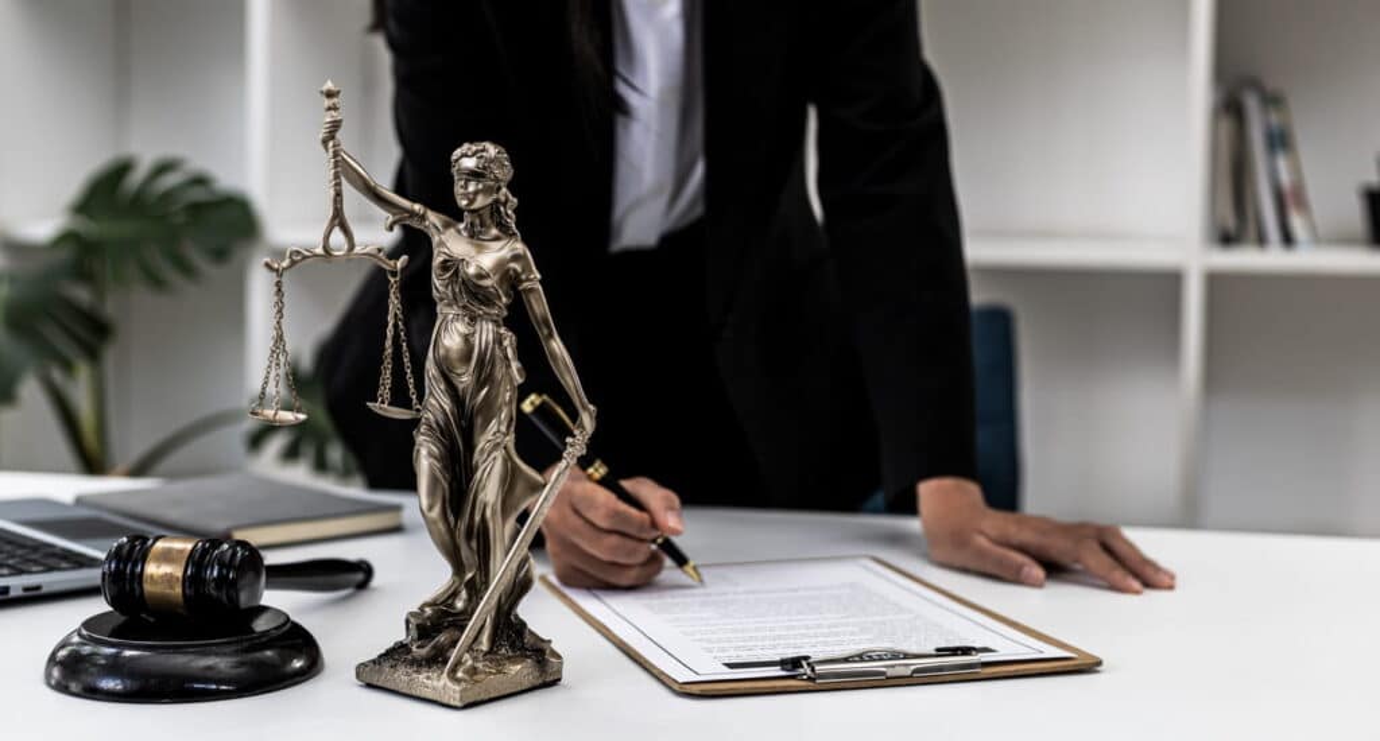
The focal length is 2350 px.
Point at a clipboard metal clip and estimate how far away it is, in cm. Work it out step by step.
Location: (886, 663)
Opposite edges: (782, 668), (988, 651)
Size in the image = sqrt((988 - 782)^2 + (668 - 651)^2) = 207 px
True size: about 9.6 cm
Distance = focal length * true size / size in the image = 2350 * 9.6 / 207 = 109.0 cm
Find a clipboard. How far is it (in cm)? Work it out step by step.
Location: (856, 685)
Opposite edges: (541, 581), (1100, 660)
Size in the image = sqrt((1100 - 541)^2 + (660 - 581)^2) = 565 px
True size: about 26.2 cm
Distance = focal length * true size / size in the image = 2350 * 26.2 / 565 = 109.0 cm
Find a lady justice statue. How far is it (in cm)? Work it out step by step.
Location: (471, 437)
Opposite edges: (460, 150), (481, 695)
Size in the image = sqrt((481 - 460)^2 + (695 - 150)^2) = 545 px
True size: about 23.9 cm
Distance = focal length * true size / size in the image = 2350 * 23.9 / 545 = 103.1 cm
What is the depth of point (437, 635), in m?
1.03
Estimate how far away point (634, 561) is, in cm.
124.5
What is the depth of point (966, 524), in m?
1.38
